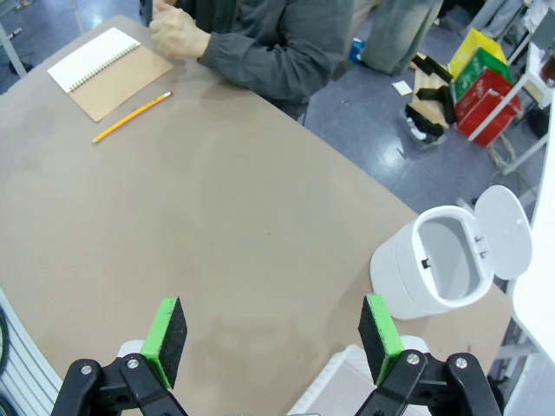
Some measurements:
The point at (321, 262) vs the point at (389, 146), which is nearer the lens?
The point at (321, 262)
What depth does the camera see the point at (269, 277) at? Answer in meters. A rough figure will do.
0.5 meters
I need to know which of the point at (329, 100) and the point at (421, 234) is farther from the camera.
The point at (329, 100)
Estimate how far from the lens the point at (362, 126) is. Answer in meters. A rough figure will do.
1.8 meters
Next, the distance between the point at (501, 362) and the point at (321, 262). Answer in meters. A rough figure will do.
1.6 meters
The point at (389, 146) is how far from the point at (269, 277)? Answer in meters. A rough figure will do.
1.5 meters
